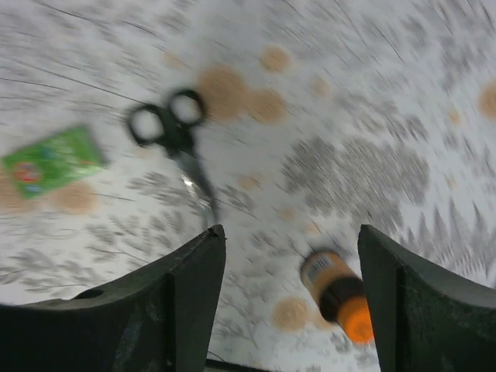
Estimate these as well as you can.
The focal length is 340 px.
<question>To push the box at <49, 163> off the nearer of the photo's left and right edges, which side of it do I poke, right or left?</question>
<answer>right</answer>
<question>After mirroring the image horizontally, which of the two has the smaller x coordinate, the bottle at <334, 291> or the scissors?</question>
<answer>the bottle</answer>
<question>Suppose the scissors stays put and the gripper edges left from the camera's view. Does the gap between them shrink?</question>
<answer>yes</answer>
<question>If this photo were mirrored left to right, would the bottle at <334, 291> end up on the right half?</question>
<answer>no</answer>
